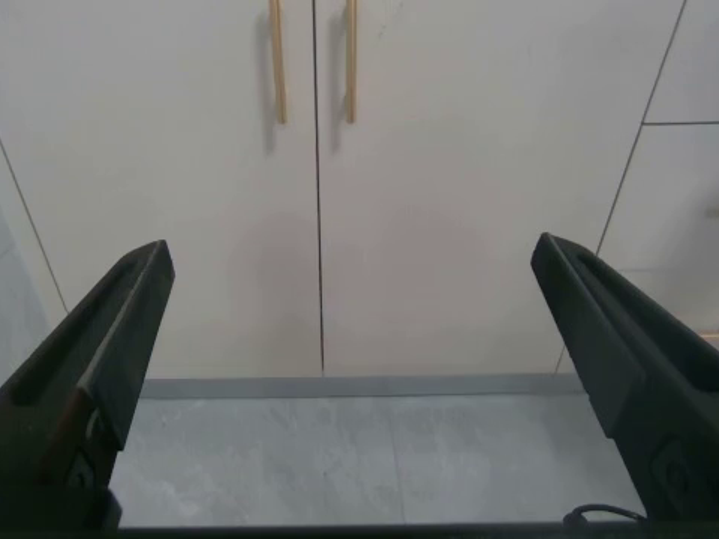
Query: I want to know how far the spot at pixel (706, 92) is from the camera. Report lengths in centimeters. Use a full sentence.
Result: Seen from the camera, the spot at pixel (706, 92) lies at a depth of 61.7 centimeters.
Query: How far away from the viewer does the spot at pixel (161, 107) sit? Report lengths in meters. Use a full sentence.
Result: From where the picture was taken, the spot at pixel (161, 107) is about 0.564 meters away.
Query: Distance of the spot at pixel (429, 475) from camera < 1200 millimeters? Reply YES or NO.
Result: YES
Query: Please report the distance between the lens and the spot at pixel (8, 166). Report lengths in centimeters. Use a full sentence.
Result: In camera coordinates, the spot at pixel (8, 166) has a depth of 58.5 centimeters.
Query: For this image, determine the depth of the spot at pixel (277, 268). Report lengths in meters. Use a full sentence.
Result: In camera coordinates, the spot at pixel (277, 268) has a depth of 0.713 meters.
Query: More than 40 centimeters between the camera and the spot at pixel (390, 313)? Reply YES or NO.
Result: YES
